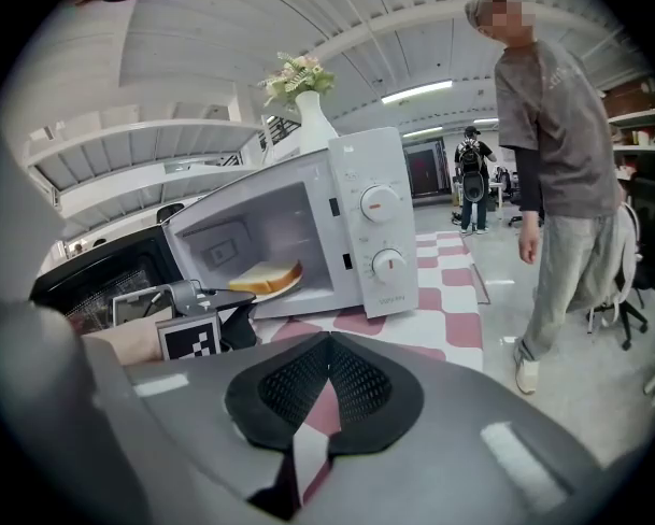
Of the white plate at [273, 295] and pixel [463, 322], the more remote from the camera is the white plate at [273, 295].
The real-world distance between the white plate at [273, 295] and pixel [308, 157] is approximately 8.6 inches.
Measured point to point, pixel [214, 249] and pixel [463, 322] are 21.3 inches apart.
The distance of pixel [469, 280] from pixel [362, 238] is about 9.7 inches.
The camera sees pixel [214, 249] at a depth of 15.0 inches.
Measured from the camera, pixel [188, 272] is 10.9 inches away.
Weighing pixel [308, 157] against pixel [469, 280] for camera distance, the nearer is pixel [308, 157].
